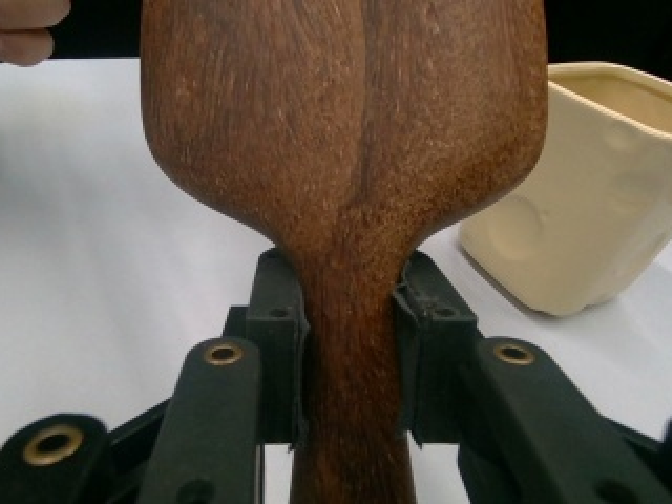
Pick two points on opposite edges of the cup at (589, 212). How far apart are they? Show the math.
Actual span: about 13.2 cm
Edge pixels: (536, 308), (663, 80)
Span in pixels = sqrt((663 - 536)^2 + (308 - 80)^2) = 261 px
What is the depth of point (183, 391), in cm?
6.0
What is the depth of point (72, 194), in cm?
27.7
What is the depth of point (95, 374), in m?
0.188
